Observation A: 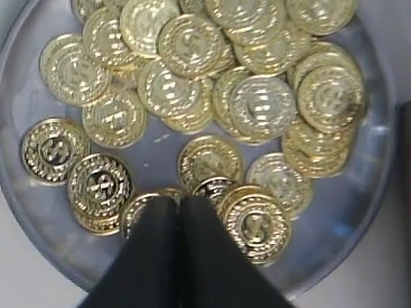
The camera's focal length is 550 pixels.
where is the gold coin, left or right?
left

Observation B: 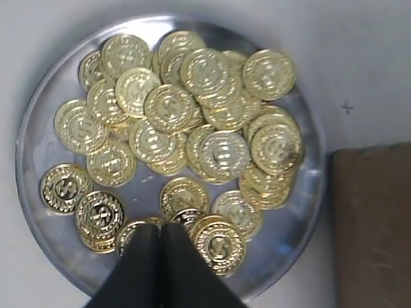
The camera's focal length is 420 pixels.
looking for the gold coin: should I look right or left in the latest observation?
left

